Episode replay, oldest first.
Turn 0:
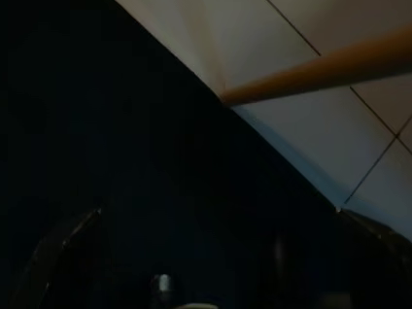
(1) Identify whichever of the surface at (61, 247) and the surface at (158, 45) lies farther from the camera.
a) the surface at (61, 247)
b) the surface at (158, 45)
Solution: b)
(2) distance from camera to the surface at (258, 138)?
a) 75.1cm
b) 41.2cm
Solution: a)
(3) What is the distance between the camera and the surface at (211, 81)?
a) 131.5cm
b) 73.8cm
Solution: b)
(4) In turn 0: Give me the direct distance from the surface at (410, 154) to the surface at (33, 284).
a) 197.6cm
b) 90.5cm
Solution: b)
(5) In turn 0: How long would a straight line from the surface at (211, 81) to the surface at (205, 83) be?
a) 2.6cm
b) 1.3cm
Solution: b)
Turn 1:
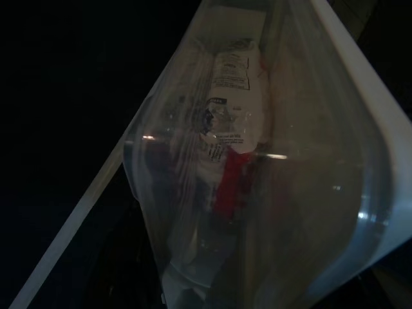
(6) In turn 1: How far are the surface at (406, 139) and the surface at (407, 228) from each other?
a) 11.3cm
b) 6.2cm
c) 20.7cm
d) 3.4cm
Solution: d)
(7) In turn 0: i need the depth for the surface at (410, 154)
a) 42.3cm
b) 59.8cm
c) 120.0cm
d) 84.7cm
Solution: d)
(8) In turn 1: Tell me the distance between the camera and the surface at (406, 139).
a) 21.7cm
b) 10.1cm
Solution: b)
